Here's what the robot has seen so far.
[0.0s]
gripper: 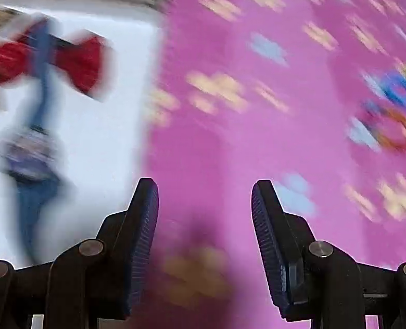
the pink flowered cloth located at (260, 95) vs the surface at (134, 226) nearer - the surface at (134, 226)
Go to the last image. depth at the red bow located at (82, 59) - 9.0 inches
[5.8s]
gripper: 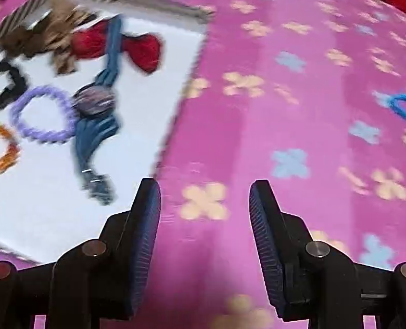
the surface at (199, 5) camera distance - 16.9 inches
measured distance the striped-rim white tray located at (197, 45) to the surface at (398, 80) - 12.6 inches
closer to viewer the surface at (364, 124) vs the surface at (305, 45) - the surface at (364, 124)
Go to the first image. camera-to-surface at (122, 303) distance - 2.8 inches
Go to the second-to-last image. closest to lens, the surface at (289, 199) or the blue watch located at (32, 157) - the blue watch located at (32, 157)
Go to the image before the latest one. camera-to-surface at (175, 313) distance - 6.9 inches
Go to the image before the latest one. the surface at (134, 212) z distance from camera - 4.0 inches
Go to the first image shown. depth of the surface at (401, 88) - 13.6 inches
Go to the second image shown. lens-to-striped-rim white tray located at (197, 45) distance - 14.4 inches
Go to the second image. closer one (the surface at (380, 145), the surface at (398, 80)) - the surface at (380, 145)
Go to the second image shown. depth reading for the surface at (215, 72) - 13.5 inches
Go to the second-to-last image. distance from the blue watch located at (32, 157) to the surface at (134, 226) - 5.0 inches
